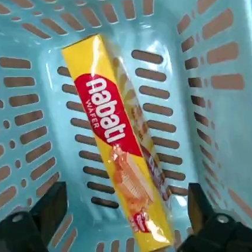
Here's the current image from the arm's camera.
Q: With depth held fixed, what translation aligns the gripper with the yellow wafer box at <115, 164>? In cm, please.
A: left by 1.4 cm, up by 0.1 cm
